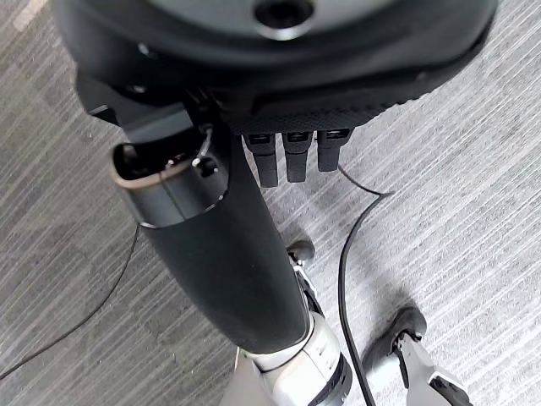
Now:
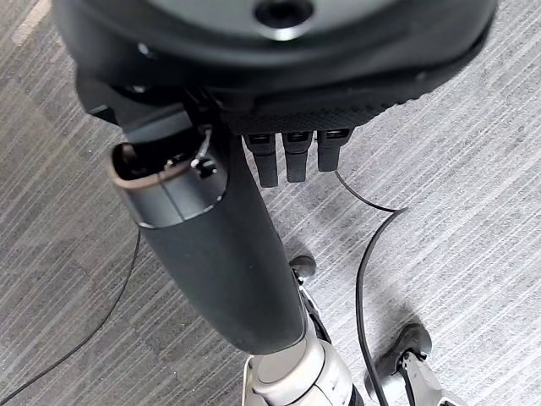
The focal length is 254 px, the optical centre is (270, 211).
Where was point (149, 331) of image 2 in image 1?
[148, 315]
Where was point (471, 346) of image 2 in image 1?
[465, 329]
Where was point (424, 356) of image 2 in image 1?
[419, 337]
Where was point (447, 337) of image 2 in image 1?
[442, 321]
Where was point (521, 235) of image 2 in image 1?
[516, 221]
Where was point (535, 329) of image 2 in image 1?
[528, 313]
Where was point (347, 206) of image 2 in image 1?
[346, 193]
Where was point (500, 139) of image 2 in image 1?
[497, 127]
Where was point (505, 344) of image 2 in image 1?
[499, 327]
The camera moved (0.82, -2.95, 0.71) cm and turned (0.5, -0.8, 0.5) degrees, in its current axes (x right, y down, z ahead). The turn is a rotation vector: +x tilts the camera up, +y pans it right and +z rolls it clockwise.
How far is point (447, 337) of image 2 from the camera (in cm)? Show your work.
In image 1: (442, 321)
Lens distortion: small
With the camera's turn undone = (442, 321) rotated by (-0.5, 0.8, -0.5) degrees = (449, 323)
Parallax in y = 323 − 337 = -14 px
Pixels from centre = 323 − 211 = 112 px
Depth = (focal length × move down − pixels from centre × move ahead) / parallax = (254 × (-2.95) − 112 × 0.71) / (-14) = (-749.3 − 79.52) / (-14) = -828.82 / (-14) = 59.2 cm
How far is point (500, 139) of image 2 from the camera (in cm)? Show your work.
In image 1: (497, 127)
Lens distortion: small
With the camera's turn undone = (497, 127) rotated by (-0.5, 0.8, -0.5) degrees = (502, 126)
Parallax in y = 126 − 139 = -13 px
Pixels from centre = 126 − 211 = -85 px
Depth = (focal length × move down − pixels from centre × move ahead) / parallax = (254 × (-2.95) − (-85) × 0.71) / (-13) = (-749.3 − (-60.35)) / (-13) = -688.95 / (-13) = 53.0 cm
